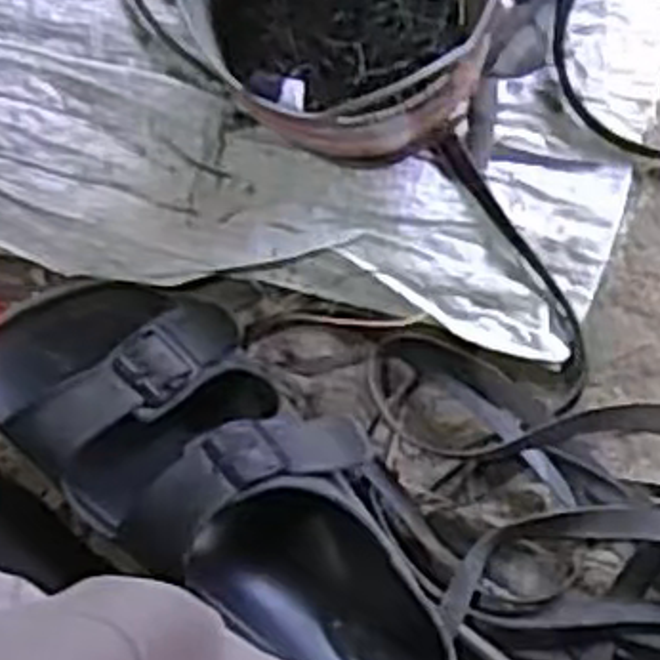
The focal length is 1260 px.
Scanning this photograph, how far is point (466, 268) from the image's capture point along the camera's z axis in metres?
0.665

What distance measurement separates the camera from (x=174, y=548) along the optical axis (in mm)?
575

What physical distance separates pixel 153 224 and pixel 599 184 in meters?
0.235

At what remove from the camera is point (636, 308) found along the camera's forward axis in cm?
66.7

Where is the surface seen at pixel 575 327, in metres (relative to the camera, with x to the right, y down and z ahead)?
(0.130, -0.002, 0.665)

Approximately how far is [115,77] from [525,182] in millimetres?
222

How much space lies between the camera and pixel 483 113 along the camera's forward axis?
673mm

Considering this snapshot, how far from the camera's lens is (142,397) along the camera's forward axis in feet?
2.034

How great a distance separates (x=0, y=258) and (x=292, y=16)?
0.653ft

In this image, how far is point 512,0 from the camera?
2.228 feet

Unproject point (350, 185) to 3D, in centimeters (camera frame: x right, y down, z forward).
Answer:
(1.1, -7.5, 67.8)

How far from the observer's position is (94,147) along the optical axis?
27.01 inches

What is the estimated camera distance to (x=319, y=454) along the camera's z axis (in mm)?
600

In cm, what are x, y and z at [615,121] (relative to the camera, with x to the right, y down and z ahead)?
(15.1, -11.0, 66.7)

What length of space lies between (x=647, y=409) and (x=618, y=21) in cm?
20.7

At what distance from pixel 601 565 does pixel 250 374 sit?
0.210m

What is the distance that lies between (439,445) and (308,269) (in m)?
0.118

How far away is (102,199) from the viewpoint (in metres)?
0.680
